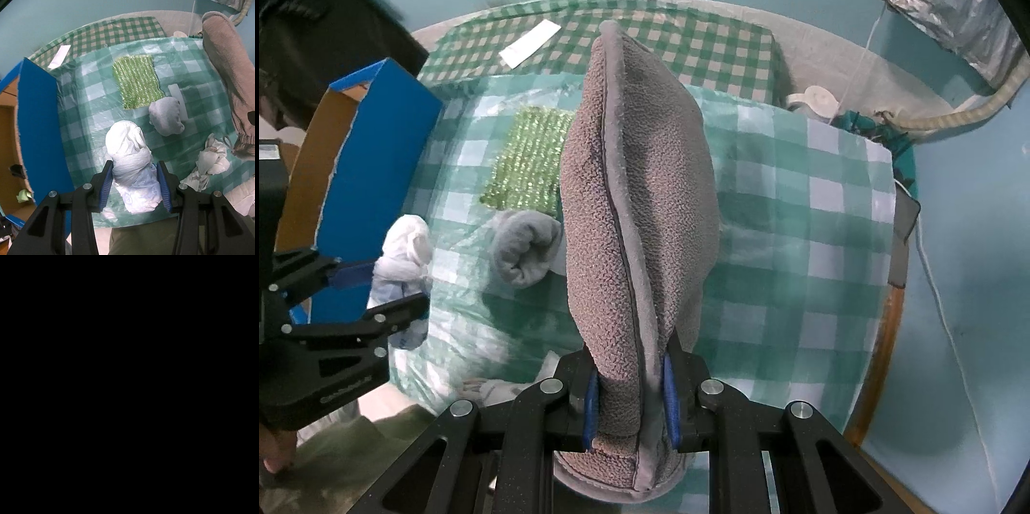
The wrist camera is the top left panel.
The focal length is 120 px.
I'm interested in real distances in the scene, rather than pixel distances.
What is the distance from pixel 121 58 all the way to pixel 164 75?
87 millimetres

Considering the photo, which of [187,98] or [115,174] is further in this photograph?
[187,98]

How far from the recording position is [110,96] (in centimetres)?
21.2

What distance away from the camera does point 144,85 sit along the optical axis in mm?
195

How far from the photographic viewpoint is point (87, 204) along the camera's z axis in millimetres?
61

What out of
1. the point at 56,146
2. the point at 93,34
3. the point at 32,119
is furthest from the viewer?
the point at 93,34

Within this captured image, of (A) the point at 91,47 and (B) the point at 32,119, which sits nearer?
(B) the point at 32,119

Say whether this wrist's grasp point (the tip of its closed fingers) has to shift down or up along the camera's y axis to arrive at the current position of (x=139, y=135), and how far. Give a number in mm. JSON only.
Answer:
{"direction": "up", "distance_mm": 32}

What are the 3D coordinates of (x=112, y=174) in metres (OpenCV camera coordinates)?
(-0.014, 0.043, 0.103)

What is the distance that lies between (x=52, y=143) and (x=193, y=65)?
31.3cm

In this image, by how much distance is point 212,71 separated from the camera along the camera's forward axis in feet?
0.650

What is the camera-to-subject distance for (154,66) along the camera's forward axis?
21.0cm

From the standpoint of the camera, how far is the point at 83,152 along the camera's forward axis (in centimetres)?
21.0

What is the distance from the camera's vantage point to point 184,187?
0.230 feet

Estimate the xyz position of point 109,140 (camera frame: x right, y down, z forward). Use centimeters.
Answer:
(-1.6, 1.1, 10.9)

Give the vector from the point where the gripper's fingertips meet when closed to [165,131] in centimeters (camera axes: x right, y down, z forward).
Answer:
(4.9, -3.4, 4.3)

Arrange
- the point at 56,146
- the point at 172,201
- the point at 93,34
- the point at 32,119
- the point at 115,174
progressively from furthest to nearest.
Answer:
1. the point at 93,34
2. the point at 56,146
3. the point at 32,119
4. the point at 115,174
5. the point at 172,201

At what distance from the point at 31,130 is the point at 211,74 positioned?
34.7 centimetres

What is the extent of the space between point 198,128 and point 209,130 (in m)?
0.026

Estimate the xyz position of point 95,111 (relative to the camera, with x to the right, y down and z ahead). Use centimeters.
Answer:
(-5.8, -2.8, 21.3)

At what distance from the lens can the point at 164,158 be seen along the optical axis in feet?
0.647

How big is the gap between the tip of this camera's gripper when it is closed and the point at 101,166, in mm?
98

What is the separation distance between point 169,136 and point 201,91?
0.114m

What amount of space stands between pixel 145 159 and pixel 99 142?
12.6 cm

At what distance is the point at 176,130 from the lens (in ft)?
0.532

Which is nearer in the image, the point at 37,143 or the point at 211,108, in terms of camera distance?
the point at 37,143

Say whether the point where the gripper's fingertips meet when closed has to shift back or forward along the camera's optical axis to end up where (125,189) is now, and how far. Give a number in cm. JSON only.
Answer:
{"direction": "back", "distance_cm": 3.5}
